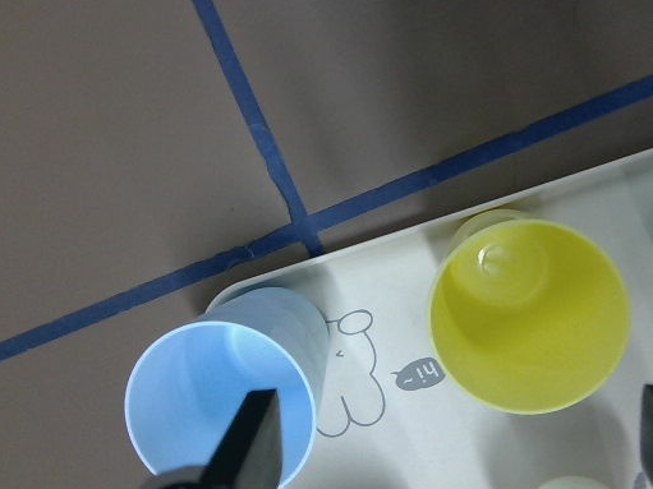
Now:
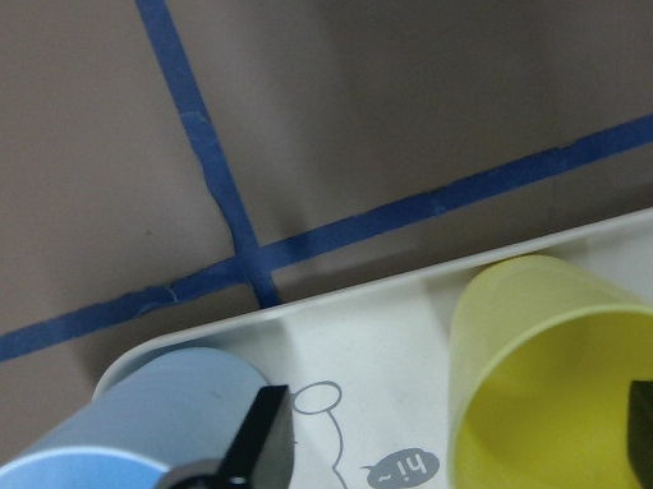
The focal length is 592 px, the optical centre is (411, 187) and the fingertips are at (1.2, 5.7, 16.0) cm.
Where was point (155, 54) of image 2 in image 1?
[229, 87]
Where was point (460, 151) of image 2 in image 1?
[444, 139]
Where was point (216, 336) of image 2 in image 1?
[281, 278]
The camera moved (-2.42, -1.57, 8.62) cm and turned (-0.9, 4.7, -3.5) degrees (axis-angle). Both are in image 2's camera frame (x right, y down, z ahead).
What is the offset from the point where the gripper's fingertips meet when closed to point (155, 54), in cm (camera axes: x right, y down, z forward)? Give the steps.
Match in image 1: (229, 87)
Lens distortion: small
With the camera's turn undone = (229, 87) rotated by (0.9, -4.7, 3.5) degrees = (181, 62)
Disparity in x = 181 − 155 = 26 px
Pixels from centre = 181 − 411 = -230 px
Depth = (focal length × move right − pixels from centre × move ahead) / disparity = (592 × (-2.42) − (-230) × 8.62) / 26 = (-1432.64 − (-1982.6)) / 26 = 549.96 / 26 = 21.2 cm
Right of the camera = (x − centre x) × depth / focal length = (155 − 411) × 21.2 / 592 = -9.2 cm
Down from the camera = (y − centre y) × depth / focal length = (54 − 187) × 21.2 / 592 = -4.8 cm
Offset = (right, down, depth) − fingertips = (-9.2, -4.8, 21.2) − (1.2, 5.7, 16.0) = (-10.4, -10.5, 5.2) cm
Is that point where the fingertips would close? no
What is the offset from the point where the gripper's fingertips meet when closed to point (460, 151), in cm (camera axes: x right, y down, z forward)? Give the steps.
Match in image 1: (444, 139)
Lens distortion: small
With the camera's turn undone = (444, 139) rotated by (0.9, -4.7, 3.5) degrees = (399, 130)
Disparity in x = 399 − 460 = -61 px
Pixels from centre = 399 − 411 = -12 px
Depth = (focal length × move right − pixels from centre × move ahead) / disparity = (592 × (-2.42) − (-12) × 8.62) / (-61) = (-1432.64 − (-103.44)) / (-61) = -1329.2 / (-61) = 21.8 cm
Right of the camera = (x − centre x) × depth / focal length = (460 − 411) × 21.8 / 592 = 1.8 cm
Down from the camera = (y − centre y) × depth / focal length = (151 − 187) × 21.8 / 592 = -1.3 cm
Offset = (right, down, depth) − fingertips = (1.8, -1.3, 21.8) − (1.2, 5.7, 16.0) = (0.6, -7.0, 5.8) cm
Is that point where the fingertips would close? no
